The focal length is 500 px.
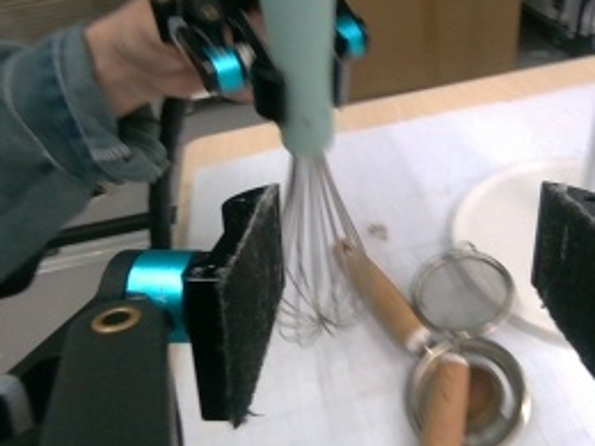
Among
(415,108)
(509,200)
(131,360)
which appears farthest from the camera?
(415,108)

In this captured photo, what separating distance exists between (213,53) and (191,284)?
14.2 centimetres

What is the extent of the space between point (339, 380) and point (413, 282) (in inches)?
3.29

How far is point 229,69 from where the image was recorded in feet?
0.620

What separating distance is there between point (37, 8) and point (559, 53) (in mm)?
2391

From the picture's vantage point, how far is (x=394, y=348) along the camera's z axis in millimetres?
336

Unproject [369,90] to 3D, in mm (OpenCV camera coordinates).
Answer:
(299, -545, 2000)

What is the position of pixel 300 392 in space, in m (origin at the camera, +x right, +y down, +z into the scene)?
(0.003, 0.109, 0.328)

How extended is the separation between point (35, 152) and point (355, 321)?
23.8cm

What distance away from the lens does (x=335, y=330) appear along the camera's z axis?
0.352 m

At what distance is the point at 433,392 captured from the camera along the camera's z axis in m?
0.282

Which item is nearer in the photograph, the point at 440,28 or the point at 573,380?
the point at 573,380

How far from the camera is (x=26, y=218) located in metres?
0.354

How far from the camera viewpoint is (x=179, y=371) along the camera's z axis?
36.1 cm

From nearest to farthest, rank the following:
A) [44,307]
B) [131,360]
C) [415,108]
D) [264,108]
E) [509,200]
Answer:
1. [131,360]
2. [264,108]
3. [509,200]
4. [415,108]
5. [44,307]

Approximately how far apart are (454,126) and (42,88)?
0.397 metres

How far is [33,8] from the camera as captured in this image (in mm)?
2433

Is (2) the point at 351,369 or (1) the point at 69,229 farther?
(1) the point at 69,229

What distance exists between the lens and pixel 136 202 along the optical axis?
172.5 centimetres

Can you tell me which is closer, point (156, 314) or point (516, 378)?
point (156, 314)

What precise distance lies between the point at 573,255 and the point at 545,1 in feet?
7.992

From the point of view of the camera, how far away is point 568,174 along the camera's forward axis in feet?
1.378

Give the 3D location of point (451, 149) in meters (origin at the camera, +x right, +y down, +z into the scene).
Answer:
(0.163, -0.077, 0.504)
